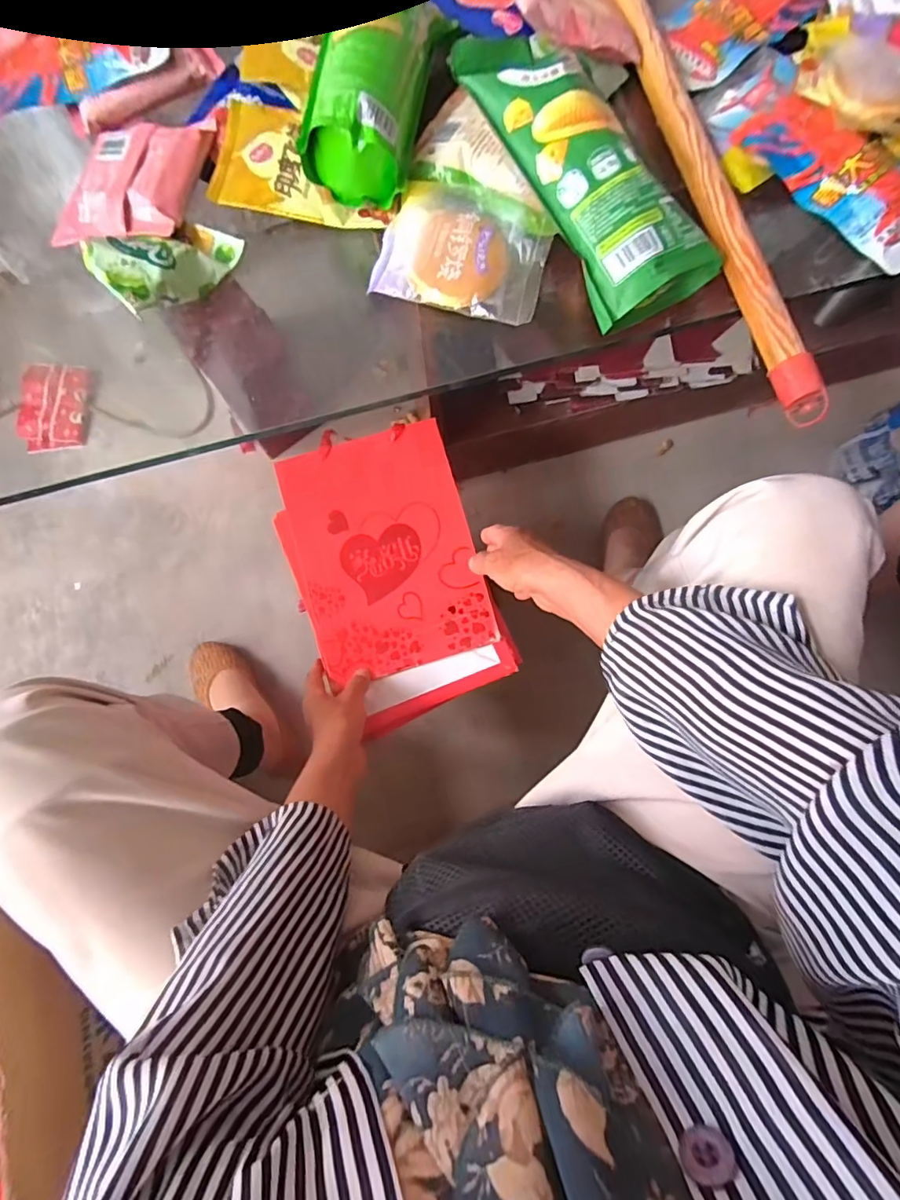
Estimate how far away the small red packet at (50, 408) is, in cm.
92.0
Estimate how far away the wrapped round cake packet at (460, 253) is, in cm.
40.4
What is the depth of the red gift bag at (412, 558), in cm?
57.6
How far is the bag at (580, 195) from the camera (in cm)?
37.8
